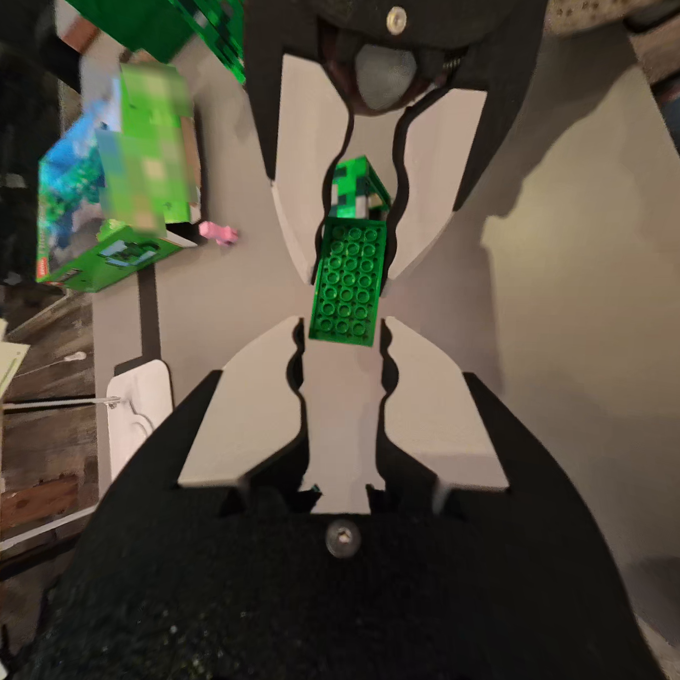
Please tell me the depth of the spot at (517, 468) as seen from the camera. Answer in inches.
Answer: 2.6 in.
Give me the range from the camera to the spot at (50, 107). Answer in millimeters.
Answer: 2491 mm.
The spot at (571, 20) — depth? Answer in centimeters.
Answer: 21.3 cm.
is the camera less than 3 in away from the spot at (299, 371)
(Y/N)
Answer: N.
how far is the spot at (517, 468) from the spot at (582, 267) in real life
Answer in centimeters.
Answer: 21.2 cm.
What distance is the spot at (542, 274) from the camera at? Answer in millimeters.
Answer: 217 mm.
